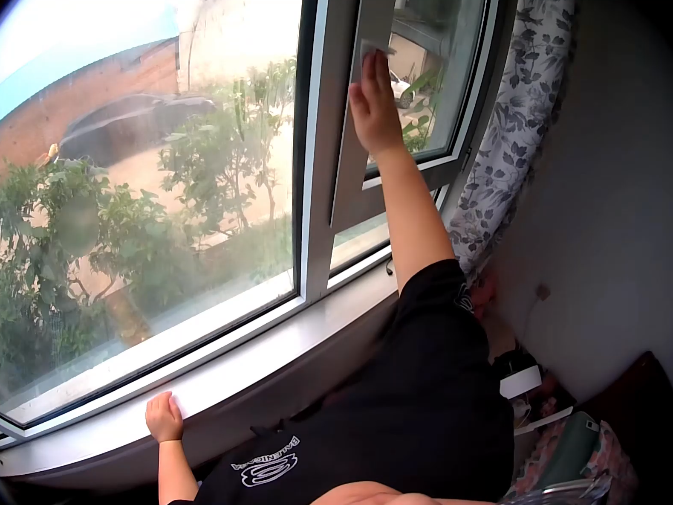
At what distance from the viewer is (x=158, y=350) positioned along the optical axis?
0.52 meters

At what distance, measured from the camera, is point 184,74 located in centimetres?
456.1

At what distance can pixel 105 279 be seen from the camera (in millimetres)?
1329

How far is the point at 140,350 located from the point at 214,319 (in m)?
0.25

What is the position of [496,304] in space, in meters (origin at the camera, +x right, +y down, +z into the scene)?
(0.943, 0.301, 1.310)

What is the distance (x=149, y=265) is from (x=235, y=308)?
0.83m

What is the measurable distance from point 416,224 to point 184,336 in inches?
23.26

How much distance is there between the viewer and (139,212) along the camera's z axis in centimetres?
120.7

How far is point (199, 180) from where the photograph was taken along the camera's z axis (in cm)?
143.2

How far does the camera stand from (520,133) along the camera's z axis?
1.258 feet

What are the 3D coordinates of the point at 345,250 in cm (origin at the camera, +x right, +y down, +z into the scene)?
(3.2, -0.5, 87.7)

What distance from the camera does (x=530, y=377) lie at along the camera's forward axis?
65.3 centimetres

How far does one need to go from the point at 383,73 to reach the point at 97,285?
2.17 meters

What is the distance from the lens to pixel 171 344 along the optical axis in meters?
0.53

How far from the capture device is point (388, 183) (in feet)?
1.18

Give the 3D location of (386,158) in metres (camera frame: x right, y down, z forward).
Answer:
(0.070, -0.131, 0.345)

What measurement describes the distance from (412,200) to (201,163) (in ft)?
5.08
